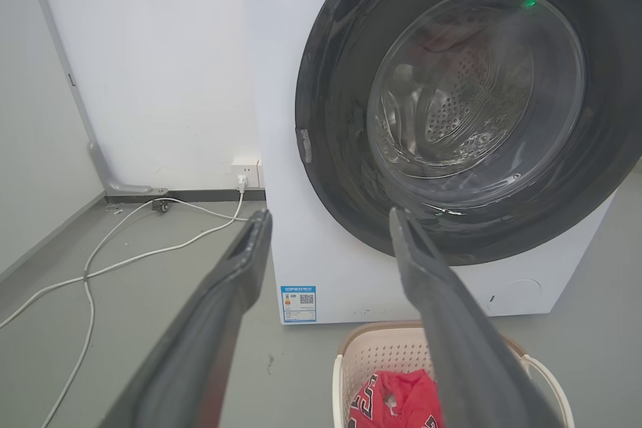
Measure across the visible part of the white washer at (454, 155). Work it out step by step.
Physical size ≈ 54.0 cm
Endpoints: (262, 155), (639, 155)
Size in the image = 639 - 262 = 377 px
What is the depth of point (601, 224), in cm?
101.3
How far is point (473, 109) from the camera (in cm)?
45.6
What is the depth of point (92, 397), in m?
0.545
